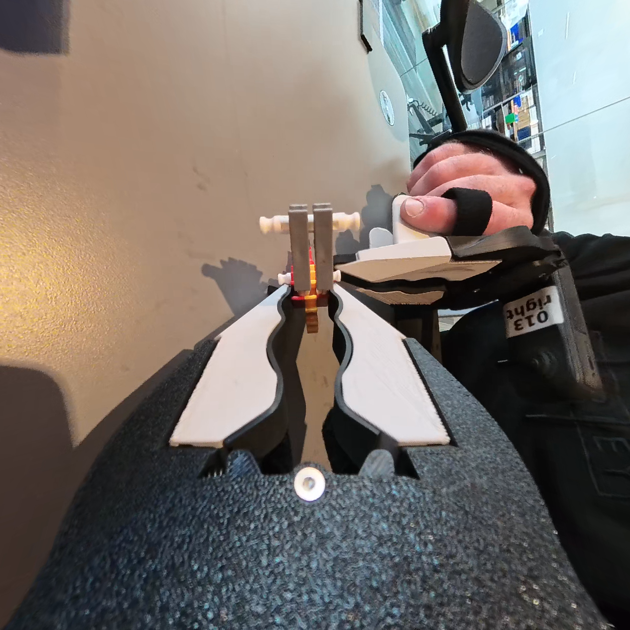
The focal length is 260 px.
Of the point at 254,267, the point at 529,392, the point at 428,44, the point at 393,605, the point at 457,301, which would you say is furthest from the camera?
the point at 428,44

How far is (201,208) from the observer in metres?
0.119

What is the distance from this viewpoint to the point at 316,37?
0.201 m

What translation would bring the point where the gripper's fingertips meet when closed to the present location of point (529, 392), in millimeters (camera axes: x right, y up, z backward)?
(148, -69, -31)

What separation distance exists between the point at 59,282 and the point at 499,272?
221 mm

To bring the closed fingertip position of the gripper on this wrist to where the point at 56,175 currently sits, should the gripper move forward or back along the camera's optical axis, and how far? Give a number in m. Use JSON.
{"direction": "back", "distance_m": 0.068}

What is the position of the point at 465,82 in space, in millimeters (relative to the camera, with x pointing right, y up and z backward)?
(144, 223, -253)

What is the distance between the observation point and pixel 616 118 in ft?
7.227

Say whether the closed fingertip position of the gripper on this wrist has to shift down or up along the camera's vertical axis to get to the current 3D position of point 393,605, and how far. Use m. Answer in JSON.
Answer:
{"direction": "down", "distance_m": 0.057}

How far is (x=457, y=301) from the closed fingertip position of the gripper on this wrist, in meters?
0.129

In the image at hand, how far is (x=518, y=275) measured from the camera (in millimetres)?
174

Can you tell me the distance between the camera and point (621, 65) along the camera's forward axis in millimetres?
2203

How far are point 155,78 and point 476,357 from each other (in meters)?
0.384

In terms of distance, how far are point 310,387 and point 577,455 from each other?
0.274 meters

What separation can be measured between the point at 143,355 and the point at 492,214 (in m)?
0.199

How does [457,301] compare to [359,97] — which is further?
[359,97]

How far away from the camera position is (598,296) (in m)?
0.284

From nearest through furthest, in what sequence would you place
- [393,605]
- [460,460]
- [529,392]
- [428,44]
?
[393,605] → [460,460] → [529,392] → [428,44]

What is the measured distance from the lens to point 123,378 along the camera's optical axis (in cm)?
9.2

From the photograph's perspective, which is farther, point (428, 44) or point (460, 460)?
point (428, 44)

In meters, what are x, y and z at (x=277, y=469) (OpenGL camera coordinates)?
(-0.020, -0.081, -0.139)

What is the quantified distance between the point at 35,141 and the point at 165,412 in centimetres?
9.1

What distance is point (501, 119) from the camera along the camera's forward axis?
296.2 centimetres

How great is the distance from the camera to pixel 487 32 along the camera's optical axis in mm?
250

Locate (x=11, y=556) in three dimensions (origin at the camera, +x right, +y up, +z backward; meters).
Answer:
(-0.080, -0.064, -0.070)

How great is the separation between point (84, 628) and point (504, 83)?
4647mm

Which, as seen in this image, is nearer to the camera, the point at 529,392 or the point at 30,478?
the point at 30,478
